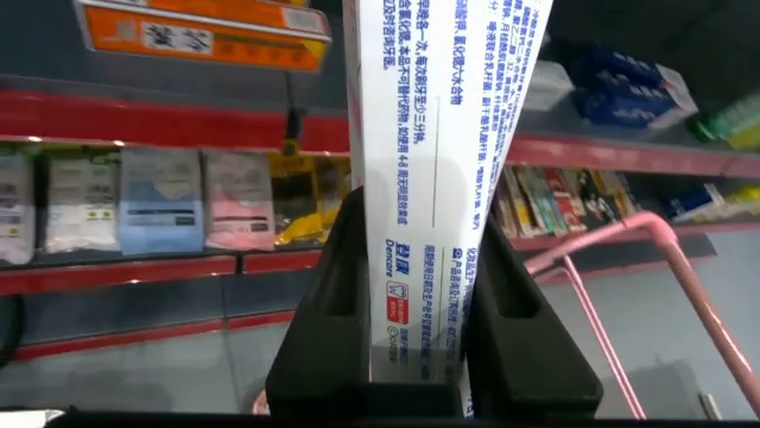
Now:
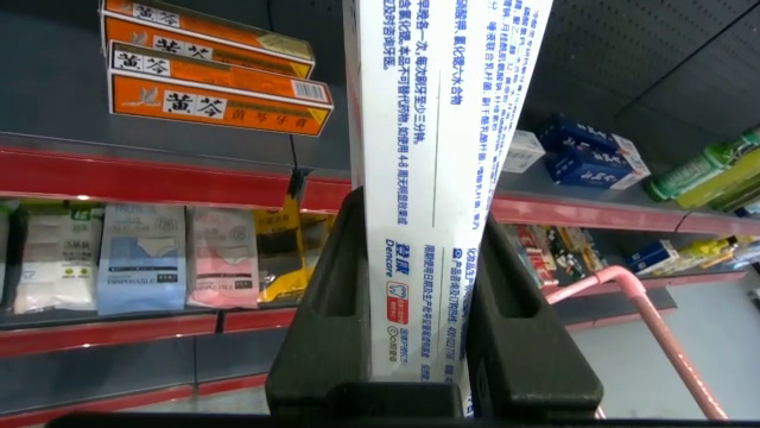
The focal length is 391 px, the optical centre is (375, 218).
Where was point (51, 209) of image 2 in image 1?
[71, 154]
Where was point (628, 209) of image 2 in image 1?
[671, 151]
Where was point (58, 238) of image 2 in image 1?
[80, 182]
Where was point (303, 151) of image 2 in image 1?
[300, 87]
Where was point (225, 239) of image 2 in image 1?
[239, 183]
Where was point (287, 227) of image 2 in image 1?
[302, 171]
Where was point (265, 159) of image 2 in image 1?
[258, 98]
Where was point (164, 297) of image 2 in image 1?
[183, 239]
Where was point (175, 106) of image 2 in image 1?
[157, 41]
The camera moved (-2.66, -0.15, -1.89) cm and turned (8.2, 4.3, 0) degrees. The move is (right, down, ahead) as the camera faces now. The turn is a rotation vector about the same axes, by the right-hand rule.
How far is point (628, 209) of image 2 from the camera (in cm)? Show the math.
Same point in image 1: (671, 151)
Lens distortion: small
Without the rotation = (671, 151) rotated by (-8.2, -4.3, 0) degrees = (624, 210)
Disparity in x = 624 - 628 = -4 px, too small to triangulate
Depth by eye ≈ 71.7 cm
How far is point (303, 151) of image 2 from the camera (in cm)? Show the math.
Same point in image 1: (300, 87)
Lens distortion: small
Without the rotation = (300, 87) rotated by (-8.2, -4.3, 0) degrees = (272, 145)
Disparity in x = 272 - 303 = -31 px
Pixels from centre = 272 - 375 = -103 px
Depth = (focal length × move right - pixels from centre × move ahead) / disparity = (391 × (-2.66) - (-103) × (-1.89)) / (-31) = (-1040.06 - 194.67) / (-31) = -1234.73 / (-31) = 39.8 cm
